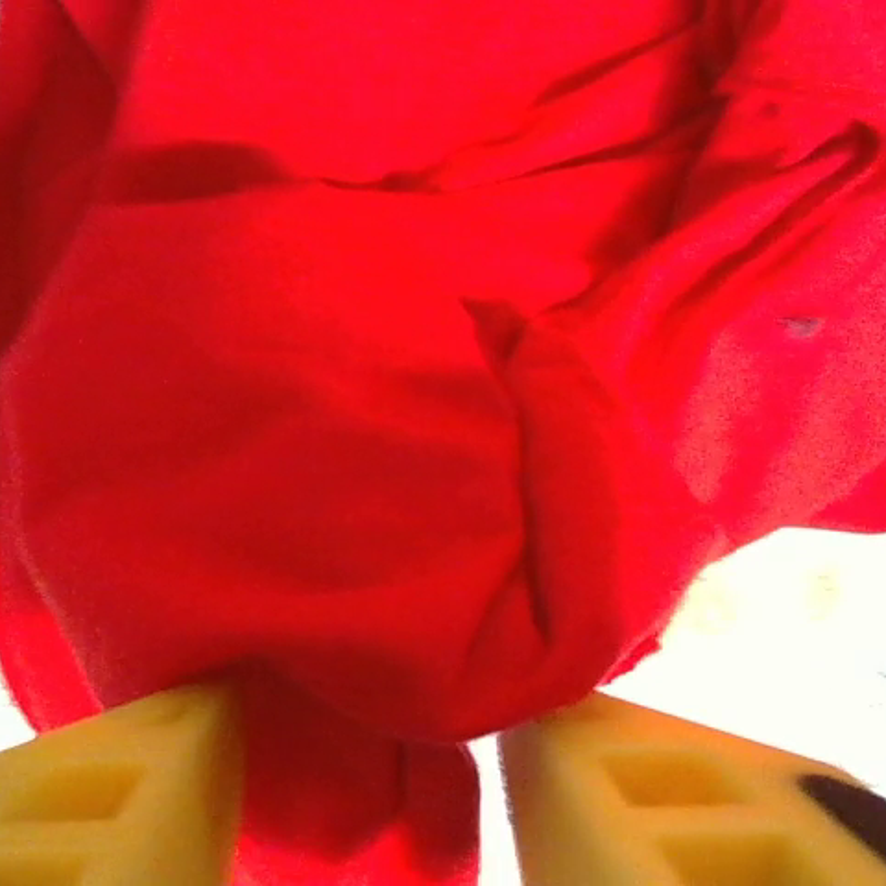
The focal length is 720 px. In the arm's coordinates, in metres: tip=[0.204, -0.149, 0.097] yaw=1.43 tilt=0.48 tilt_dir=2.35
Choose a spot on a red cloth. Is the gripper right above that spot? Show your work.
Red cloth: at (395, 333)
Where the gripper would land: (372, 707)
Offset right in the image ≈ 0.015 m
Offset up in the image ≈ 0.051 m
Image right, in the arm's axes = (cos(yaw), sin(yaw)) = (cos(1.43), sin(1.43)) = (0.140, 0.990)
Image up, in the arm's axes = (-sin(yaw), cos(yaw)) = (-0.990, 0.140)
Move = offset right · image right + offset up · image up = 0.015 · (0.140, 0.990) + 0.051 · (-0.990, 0.140) = (-0.048, 0.022) m
New position = tip + move = (0.204, -0.149) + (-0.048, 0.022) = (0.156, -0.127) m
Distance to move = √((-0.048)² + 0.022²) = 0.053 m
Lined up (within 0.02 m)? 0.053 ≥ 0.02, so no
